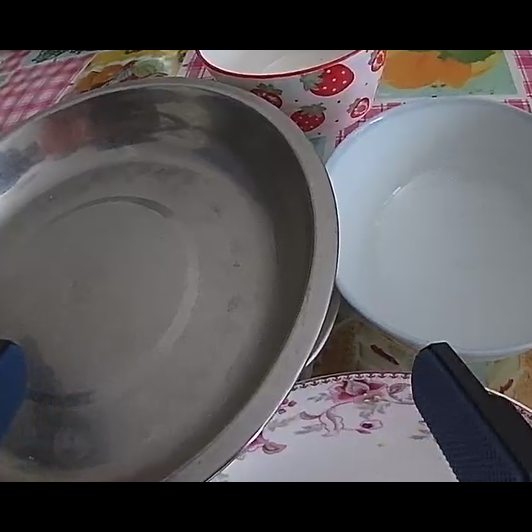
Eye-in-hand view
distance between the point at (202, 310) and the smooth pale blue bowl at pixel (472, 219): 0.12 metres
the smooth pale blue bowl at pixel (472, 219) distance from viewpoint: 0.18 metres
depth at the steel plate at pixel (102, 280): 0.20 metres
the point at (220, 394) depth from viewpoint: 0.15 metres
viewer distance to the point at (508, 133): 0.17 metres
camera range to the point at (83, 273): 0.20 metres
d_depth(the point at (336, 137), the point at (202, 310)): 0.08 metres
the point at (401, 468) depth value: 0.15 metres
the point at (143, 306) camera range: 0.19 metres
